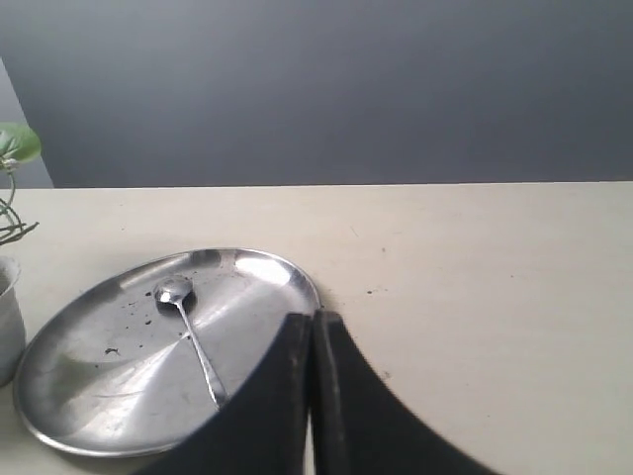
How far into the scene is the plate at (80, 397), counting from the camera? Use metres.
0.388 metres

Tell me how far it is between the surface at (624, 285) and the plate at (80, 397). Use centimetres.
47.3 centimetres

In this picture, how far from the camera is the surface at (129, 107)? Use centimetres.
106.6 centimetres

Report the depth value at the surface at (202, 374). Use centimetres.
39.9 centimetres

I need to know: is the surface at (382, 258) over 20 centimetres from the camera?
Yep

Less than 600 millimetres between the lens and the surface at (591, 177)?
Nope

